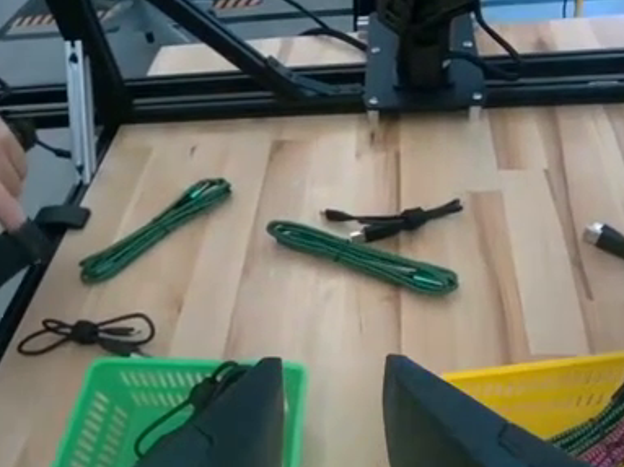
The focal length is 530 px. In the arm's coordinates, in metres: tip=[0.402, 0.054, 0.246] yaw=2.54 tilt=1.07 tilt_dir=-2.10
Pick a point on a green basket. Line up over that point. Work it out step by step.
Green basket: at (121, 423)
Going straight down, the gripper lands: below the image
Offset right in the image ≈ -0.166 m
Offset up in the image ≈ 0.116 m
Image right, in the arm's axes = (cos(yaw), sin(yaw)) = (cos(2.54), sin(2.54)) = (-0.824, 0.566)
Image up, in the arm's axes = (-sin(yaw), cos(yaw)) = (-0.566, -0.824)
Move = offset right · image right + offset up · image up = -0.166 · (-0.824, 0.566) + 0.116 · (-0.566, -0.824) = (0.071, -0.190) m
Target = tip + move = (0.402, 0.054) + (0.071, -0.190) = (0.473, -0.136) m
Length of the move = √(0.071² + (-0.190)²) = 0.203 m
Lined up before moving (within 0.02 m)? 0.203 ≥ 0.02, so no
